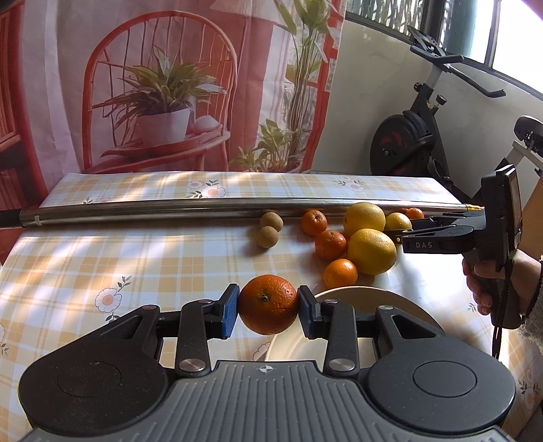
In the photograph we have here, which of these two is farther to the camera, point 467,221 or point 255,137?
point 255,137

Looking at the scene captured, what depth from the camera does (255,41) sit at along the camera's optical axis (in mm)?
553

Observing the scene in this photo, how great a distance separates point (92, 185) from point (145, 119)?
0.211 meters

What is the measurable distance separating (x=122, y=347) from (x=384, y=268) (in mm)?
272

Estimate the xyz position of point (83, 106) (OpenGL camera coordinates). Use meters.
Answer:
(-0.368, 0.250, -0.368)

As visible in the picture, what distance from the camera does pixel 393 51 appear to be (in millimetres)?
1074

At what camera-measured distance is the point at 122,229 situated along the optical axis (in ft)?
0.969

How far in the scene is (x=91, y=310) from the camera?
20.2 centimetres

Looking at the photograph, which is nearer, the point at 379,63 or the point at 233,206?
the point at 233,206

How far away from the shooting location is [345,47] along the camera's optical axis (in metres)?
1.064

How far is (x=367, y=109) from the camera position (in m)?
1.309

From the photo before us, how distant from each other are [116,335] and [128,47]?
1.785ft

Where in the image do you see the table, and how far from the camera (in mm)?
[102, 258], 253 mm

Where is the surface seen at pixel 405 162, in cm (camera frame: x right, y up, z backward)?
(70.3, 34.0, -111.3)

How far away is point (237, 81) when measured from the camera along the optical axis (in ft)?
1.998

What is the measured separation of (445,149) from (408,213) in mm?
1104

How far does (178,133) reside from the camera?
0.570 m

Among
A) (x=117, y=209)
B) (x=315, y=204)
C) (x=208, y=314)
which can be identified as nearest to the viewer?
(x=208, y=314)
